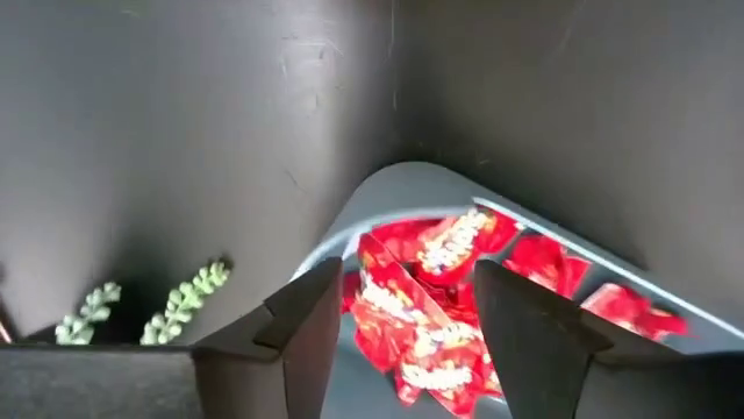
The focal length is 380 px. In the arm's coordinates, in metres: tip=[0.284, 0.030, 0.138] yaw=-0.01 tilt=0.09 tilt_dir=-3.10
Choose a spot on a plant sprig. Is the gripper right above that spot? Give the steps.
Plant sprig: pixel (184, 299)
Going straight down, the gripper lands at: (411, 173)
Offset right in the picture ≈ -0.168 m
Offset up in the picture ≈ -0.104 m
Picture right, in the arm's axes = (cos(yaw), sin(yaw)) = (cos(-0.01), sin(-0.01)) = (1.000, -0.010)
Picture up, in the arm's axes = (-sin(yaw), cos(yaw)) = (0.010, 1.000)
Move = offset right × picture right + offset up × picture up = -0.168 × (1.000, -0.010) + (-0.104) × (0.010, 1.000) = (-0.169, -0.102) m
Target = tip + move = (0.284, 0.030) + (-0.169, -0.102) = (0.115, -0.072) m
Length of the move = √((-0.169)² + (-0.102)²) = 0.197 m
Lined up (within 0.02 m)? 0.197 ≥ 0.02, so no
